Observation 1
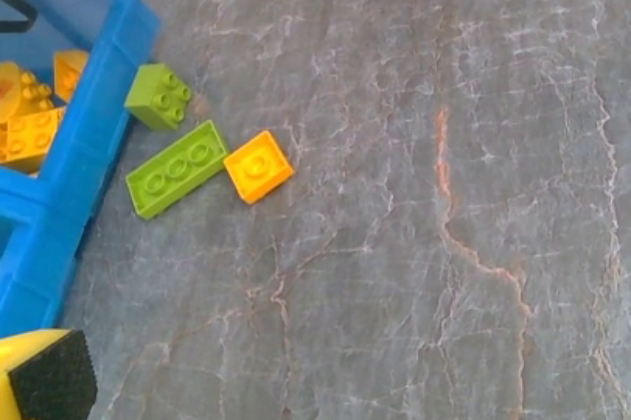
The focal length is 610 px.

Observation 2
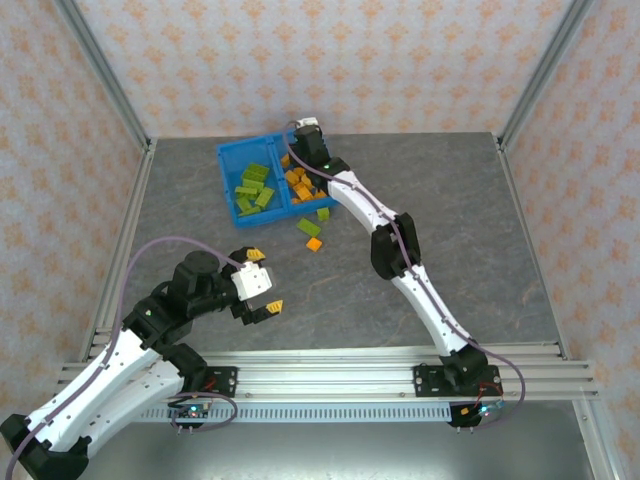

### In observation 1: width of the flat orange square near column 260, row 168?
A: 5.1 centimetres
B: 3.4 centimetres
B: 3.4 centimetres

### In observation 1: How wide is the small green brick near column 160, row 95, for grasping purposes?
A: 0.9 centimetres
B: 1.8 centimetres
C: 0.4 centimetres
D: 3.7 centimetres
D: 3.7 centimetres

